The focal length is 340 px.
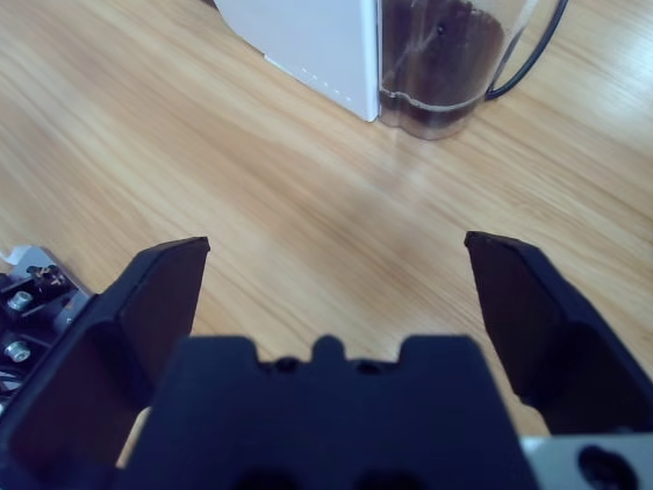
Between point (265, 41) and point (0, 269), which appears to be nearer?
point (265, 41)

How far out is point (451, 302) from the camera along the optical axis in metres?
0.261

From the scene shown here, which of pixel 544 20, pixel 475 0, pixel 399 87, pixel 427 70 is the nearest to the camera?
pixel 475 0

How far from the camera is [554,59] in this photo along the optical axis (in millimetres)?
284

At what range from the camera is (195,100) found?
1.075 feet

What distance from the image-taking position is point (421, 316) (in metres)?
0.263

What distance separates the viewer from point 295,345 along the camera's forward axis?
27.2 cm

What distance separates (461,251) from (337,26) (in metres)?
0.177

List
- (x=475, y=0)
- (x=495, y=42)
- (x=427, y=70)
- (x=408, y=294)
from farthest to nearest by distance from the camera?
(x=408, y=294), (x=427, y=70), (x=495, y=42), (x=475, y=0)

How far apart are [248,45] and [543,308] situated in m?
0.346

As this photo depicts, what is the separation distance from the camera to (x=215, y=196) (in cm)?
30.6

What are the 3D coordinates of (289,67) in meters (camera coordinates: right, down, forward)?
(-0.032, -0.156, 0.308)

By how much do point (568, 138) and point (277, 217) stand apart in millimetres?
240

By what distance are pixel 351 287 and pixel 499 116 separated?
0.183 metres

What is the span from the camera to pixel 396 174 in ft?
0.939

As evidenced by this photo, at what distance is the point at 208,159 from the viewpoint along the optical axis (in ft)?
1.030

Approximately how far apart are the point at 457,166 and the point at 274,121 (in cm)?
16.2

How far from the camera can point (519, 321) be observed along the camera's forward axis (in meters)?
0.089

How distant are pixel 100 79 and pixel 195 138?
0.131 m

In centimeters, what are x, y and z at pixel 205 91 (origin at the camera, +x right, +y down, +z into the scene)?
(-11.4, -14.4, 32.8)

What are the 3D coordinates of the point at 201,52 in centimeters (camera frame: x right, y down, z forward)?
(-12.0, -18.5, 33.6)

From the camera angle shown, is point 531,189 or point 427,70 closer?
point 427,70

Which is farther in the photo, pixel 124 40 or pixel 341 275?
pixel 124 40
